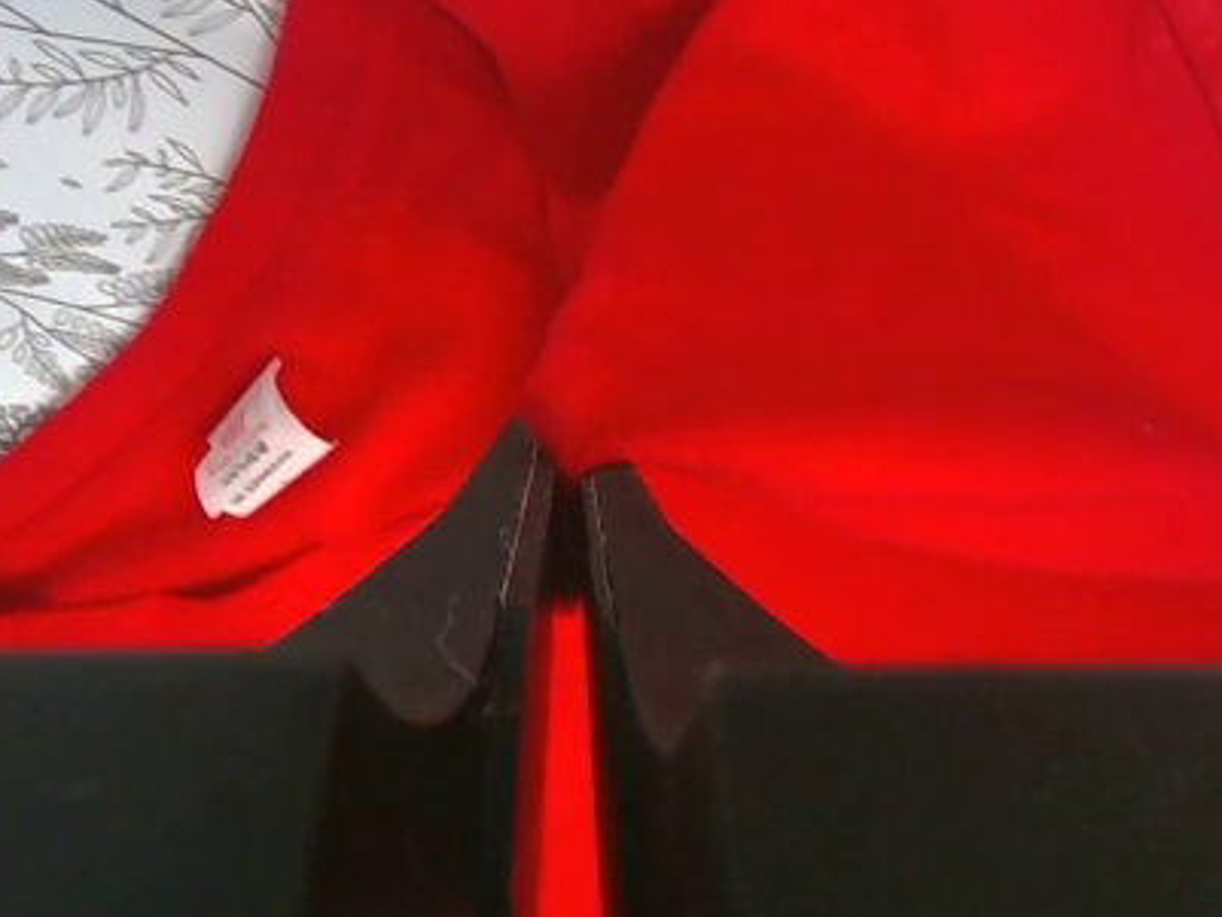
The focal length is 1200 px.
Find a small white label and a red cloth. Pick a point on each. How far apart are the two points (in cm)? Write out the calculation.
Small white label: pixel (260, 446), depth ~ 22.7 cm
Red cloth: pixel (787, 123), depth ~ 23.2 cm
Offset in the image plane ~ 11.9 cm
Depth offset = 23.2 - 22.7 = 0.5 cm
Total distance = sqrt(offset in the image plane**2 + depth offset**2) = sqrt(11.9**2 + 0.5**2) = 11.9 cm
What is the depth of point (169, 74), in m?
0.216
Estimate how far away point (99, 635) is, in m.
0.246
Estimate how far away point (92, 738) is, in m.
0.032
